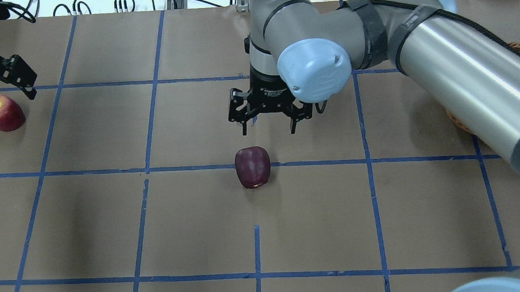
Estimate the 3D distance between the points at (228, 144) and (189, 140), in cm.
9.2
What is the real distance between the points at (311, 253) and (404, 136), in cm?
34.3
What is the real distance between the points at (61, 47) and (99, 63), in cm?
11.8
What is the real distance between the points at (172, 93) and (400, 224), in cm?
60.1
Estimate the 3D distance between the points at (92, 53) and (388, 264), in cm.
87.4
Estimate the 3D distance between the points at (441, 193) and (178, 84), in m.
0.647
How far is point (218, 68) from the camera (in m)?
0.998
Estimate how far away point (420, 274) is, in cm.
77.1
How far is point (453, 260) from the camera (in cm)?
77.6
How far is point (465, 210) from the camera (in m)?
0.819
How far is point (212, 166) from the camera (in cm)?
89.5
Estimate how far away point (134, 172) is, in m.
0.897
